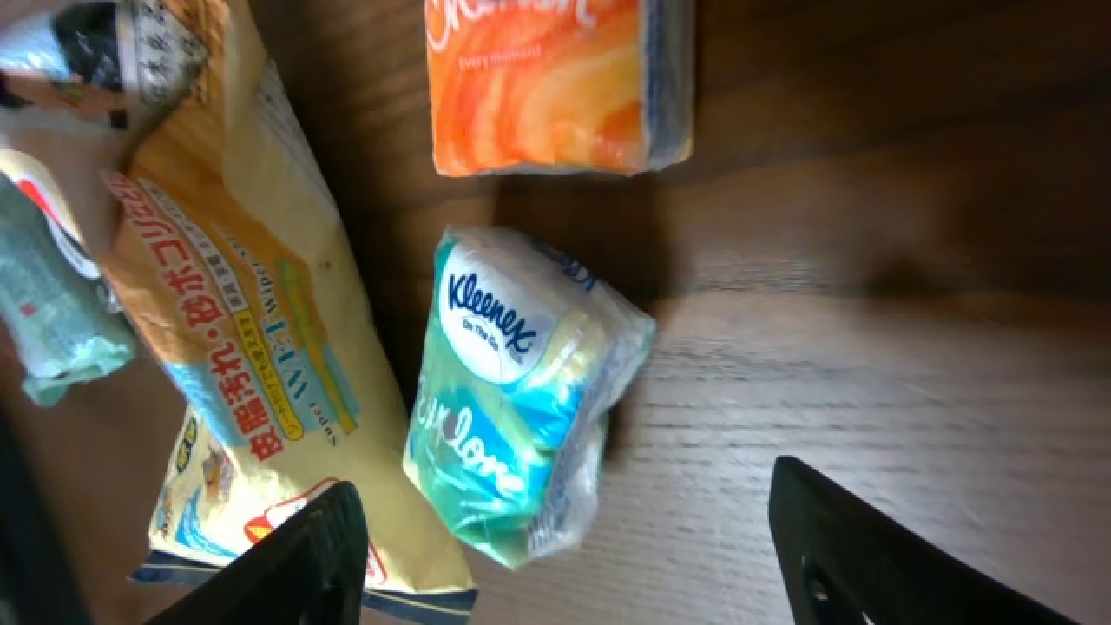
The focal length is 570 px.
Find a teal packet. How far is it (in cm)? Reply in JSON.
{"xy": [539, 339], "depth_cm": 11.4}
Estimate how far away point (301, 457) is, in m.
0.15
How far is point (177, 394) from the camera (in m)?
0.29
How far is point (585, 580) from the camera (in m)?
0.18
